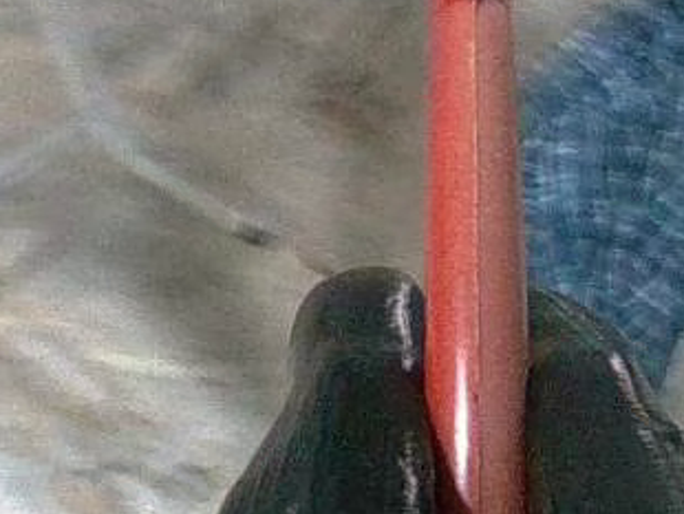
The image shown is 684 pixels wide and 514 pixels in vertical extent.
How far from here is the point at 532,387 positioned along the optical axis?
0.072 meters

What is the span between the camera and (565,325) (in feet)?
0.258

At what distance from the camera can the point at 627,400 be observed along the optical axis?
67 millimetres

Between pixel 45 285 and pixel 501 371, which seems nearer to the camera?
pixel 501 371

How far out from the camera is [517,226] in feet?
0.256

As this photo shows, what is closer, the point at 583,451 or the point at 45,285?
the point at 583,451

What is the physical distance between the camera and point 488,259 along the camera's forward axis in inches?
2.94

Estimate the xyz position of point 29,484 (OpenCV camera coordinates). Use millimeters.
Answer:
(-302, 221, 890)

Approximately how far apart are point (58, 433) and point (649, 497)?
0.931 metres

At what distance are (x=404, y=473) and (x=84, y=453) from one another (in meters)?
0.908

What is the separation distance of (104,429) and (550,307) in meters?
0.907

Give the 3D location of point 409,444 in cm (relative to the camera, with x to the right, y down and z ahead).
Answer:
(0.5, 1.4, 6.7)

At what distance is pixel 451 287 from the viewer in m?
0.074

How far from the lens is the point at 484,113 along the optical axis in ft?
0.271

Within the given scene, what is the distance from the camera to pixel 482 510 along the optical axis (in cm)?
6.6

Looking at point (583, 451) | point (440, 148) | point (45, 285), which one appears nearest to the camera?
point (583, 451)

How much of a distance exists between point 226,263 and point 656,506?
3.389 feet

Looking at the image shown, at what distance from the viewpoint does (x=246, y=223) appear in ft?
3.606

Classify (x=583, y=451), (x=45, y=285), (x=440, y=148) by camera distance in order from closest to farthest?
(x=583, y=451) → (x=440, y=148) → (x=45, y=285)

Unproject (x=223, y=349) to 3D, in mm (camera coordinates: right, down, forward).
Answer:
(-129, 103, 1008)
